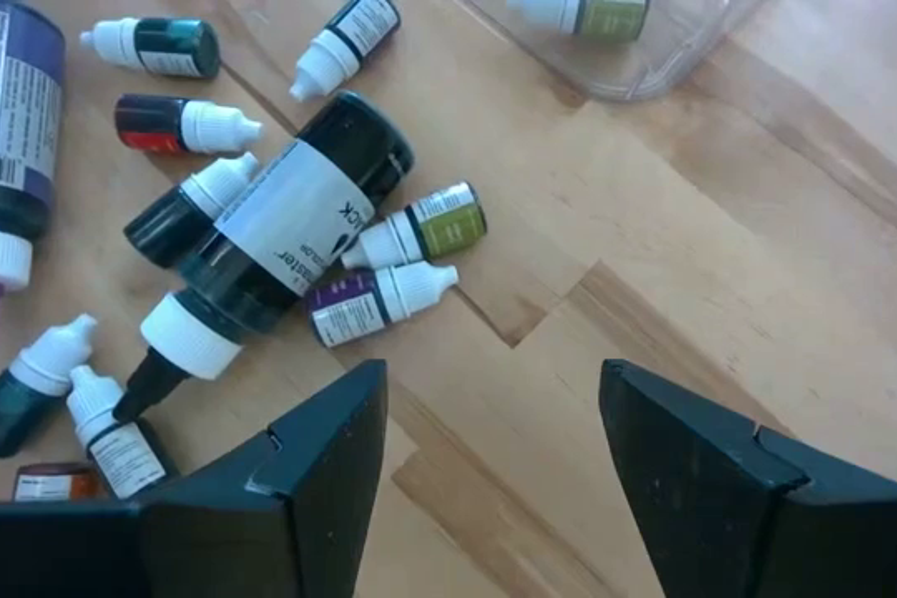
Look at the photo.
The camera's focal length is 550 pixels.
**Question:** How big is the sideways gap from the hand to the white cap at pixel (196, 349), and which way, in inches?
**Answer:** Left 3 inches

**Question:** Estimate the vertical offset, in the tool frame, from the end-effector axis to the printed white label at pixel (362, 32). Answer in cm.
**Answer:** Up 8 centimetres

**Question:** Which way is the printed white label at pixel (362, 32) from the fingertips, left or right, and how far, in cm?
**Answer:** Left 4 centimetres

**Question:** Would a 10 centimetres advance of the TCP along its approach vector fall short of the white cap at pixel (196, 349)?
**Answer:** No

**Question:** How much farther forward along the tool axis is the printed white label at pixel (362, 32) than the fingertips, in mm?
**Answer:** Roughly 115 millimetres

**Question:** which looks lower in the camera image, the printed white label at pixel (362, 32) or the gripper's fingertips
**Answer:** The gripper's fingertips

